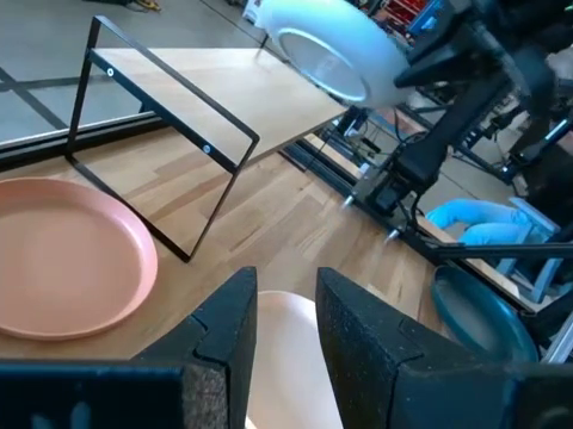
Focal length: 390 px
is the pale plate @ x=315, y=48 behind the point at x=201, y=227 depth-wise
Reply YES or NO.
NO.

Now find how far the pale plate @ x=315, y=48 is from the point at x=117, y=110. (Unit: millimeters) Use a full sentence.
A string stretched from the point at x=117, y=110 to the pale plate @ x=315, y=48 would measure 1928 millimeters.

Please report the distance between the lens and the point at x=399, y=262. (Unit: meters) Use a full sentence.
In this image, the depth of the point at x=399, y=262 is roughly 0.705 meters.

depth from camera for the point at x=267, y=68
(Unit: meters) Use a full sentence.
In this image, the depth of the point at x=267, y=68 is roughly 0.636 meters.

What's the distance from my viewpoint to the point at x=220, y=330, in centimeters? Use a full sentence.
The distance from the camera to the point at x=220, y=330 is 6.7 centimeters.

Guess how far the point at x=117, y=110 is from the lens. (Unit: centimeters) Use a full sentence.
From the viewpoint of this photo, the point at x=117, y=110 is 203.3 centimeters away.

